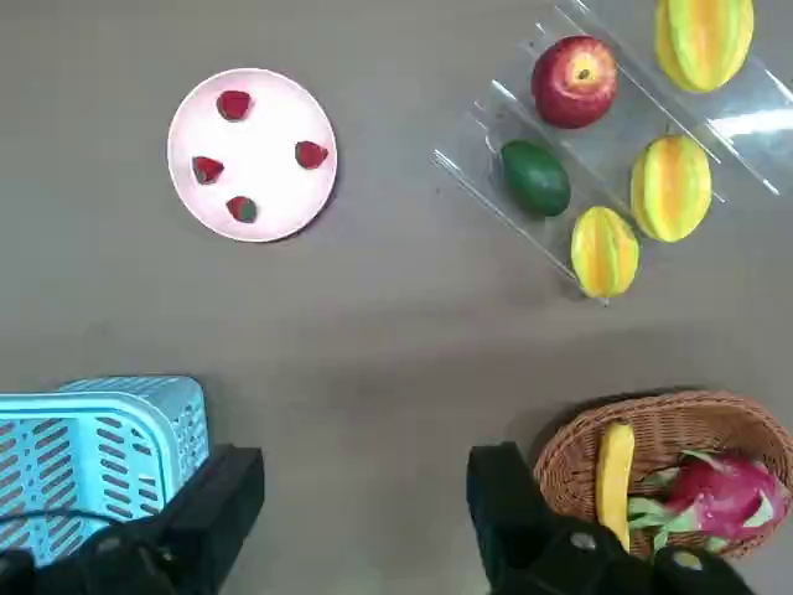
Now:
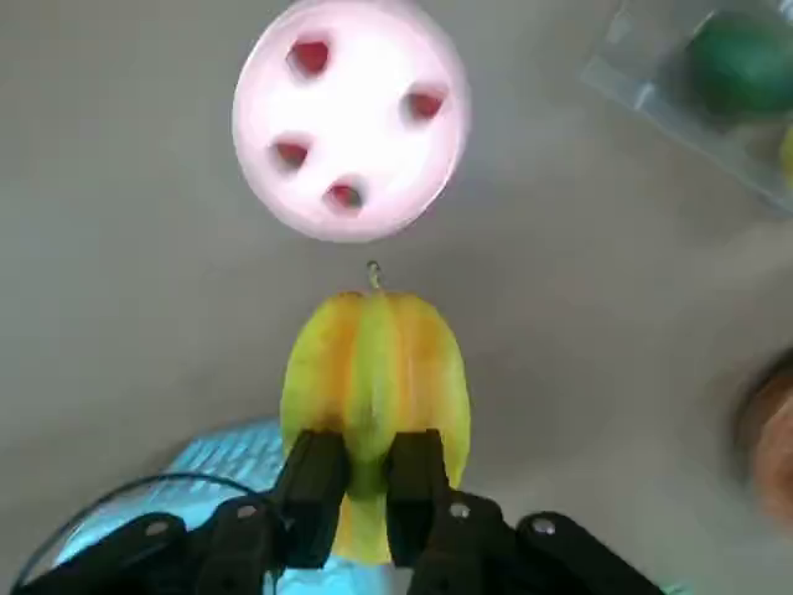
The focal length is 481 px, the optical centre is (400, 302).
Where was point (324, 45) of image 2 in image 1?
[246, 99]
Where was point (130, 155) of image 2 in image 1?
[90, 146]
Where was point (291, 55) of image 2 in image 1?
[220, 101]
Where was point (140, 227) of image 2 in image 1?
[84, 200]
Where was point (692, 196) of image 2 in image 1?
[508, 264]
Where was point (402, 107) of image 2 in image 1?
[296, 156]
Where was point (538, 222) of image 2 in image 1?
[388, 260]
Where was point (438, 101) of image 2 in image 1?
[321, 155]
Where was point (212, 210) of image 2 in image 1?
[142, 199]
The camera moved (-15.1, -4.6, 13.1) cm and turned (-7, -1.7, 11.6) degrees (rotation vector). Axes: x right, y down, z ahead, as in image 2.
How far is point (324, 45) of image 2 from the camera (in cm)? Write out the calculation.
Same point in image 1: (246, 99)
Lens distortion: small
Without the rotation = (246, 99) rotated by (7, 1.7, -11.6) degrees = (208, 65)
Shift in x = 208 - 324 = -116 px
Pixels from centre = 208 - 400 = -192 px
Depth = (focal length · move right - pixels from centre · move ahead) / shift = (481 · (-15.1) - (-192) · 13.1) / (-116) = (-7263.1 - (-2515.2)) / (-116) = -4747.9 / (-116) = 40.9 cm
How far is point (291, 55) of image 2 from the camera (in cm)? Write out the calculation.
Same point in image 1: (220, 101)
Lens distortion: small
Without the rotation = (220, 101) rotated by (7, 1.7, -11.6) degrees = (182, 73)
Shift in x = 182 - 291 = -109 px
Pixels from centre = 182 - 400 = -218 px
Depth = (focal length · move right - pixels from centre · move ahead) / shift = (481 · (-15.1) - (-218) · 13.1) / (-109) = (-7263.1 - (-2855.8)) / (-109) = -4407.3 / (-109) = 40.4 cm
